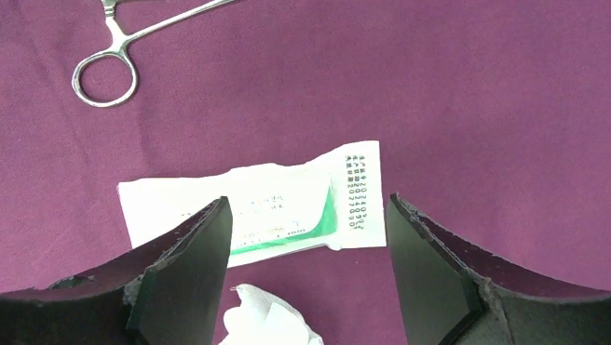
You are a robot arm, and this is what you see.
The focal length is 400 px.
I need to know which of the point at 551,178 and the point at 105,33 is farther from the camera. The point at 551,178
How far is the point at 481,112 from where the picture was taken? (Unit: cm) 21.1 centimeters
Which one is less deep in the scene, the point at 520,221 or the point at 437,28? The point at 437,28
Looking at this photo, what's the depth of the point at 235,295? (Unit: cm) 21.3 centimeters
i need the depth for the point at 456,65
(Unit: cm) 20.3 centimeters
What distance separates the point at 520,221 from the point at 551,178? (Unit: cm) 3.1 centimeters
